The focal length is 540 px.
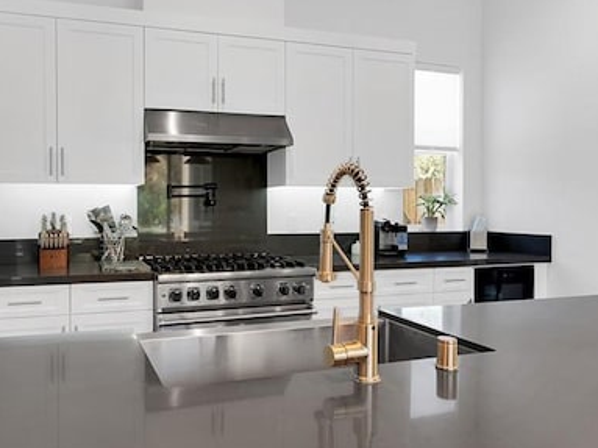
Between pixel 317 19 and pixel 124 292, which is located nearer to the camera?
pixel 124 292

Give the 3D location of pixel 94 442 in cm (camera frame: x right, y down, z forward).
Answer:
(-32, 34, 82)

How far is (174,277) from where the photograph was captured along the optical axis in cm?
290

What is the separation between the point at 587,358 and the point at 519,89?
137 inches

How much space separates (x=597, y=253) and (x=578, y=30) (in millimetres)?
1521

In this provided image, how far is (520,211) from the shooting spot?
4.51 meters

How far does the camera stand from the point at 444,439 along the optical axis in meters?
0.93

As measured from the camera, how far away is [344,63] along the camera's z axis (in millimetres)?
3812

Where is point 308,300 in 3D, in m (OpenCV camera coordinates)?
(0.04, 0.46, 3.34)

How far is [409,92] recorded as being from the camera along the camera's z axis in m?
4.10

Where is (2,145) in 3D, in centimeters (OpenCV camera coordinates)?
(-169, -45, 288)

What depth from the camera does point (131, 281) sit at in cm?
288

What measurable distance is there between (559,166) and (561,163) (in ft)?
0.08

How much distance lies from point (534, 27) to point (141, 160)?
3.13 metres

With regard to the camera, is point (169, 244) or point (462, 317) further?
point (169, 244)

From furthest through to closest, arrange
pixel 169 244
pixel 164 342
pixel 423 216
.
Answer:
pixel 423 216 > pixel 169 244 > pixel 164 342

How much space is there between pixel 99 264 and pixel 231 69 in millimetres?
1487

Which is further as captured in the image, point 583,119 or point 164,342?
point 583,119

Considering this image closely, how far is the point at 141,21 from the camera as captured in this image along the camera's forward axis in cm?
317

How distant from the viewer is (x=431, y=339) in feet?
5.62

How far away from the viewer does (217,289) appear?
3038 millimetres

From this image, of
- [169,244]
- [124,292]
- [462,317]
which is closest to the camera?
[462,317]

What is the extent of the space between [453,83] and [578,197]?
55.4 inches
